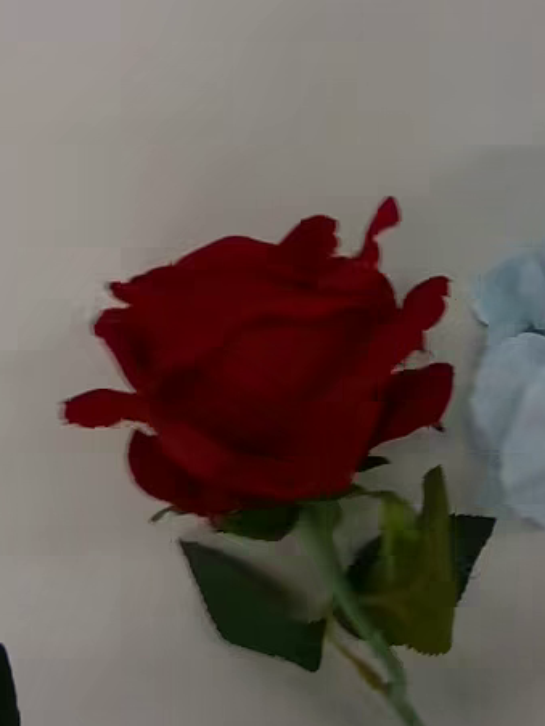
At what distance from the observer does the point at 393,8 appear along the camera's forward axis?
7.10 inches

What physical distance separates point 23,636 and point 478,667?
0.153 m

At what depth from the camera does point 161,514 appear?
0.199m

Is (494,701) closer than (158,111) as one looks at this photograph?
No

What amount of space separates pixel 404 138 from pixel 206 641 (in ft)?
0.562

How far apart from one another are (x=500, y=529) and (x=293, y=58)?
0.164 meters

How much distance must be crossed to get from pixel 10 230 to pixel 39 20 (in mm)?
58

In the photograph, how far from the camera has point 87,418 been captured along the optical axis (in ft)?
0.618

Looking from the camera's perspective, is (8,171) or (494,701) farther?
(494,701)

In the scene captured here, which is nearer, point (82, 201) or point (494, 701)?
point (82, 201)

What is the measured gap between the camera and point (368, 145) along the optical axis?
18.6cm

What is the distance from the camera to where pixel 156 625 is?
0.205m

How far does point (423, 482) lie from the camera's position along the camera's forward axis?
0.187 m

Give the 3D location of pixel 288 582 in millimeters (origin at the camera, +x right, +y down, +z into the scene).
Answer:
(5, 72, 207)

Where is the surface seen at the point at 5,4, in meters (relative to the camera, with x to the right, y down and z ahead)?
(-0.073, -0.098, 0.172)

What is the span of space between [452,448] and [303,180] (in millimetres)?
98

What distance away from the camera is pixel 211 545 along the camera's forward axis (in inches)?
7.96

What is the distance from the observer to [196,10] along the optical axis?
0.578 feet

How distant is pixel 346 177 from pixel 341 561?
12.3cm

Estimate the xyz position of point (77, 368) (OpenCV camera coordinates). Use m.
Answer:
(-0.058, 0.002, 0.190)

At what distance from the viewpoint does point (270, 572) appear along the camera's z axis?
0.206m
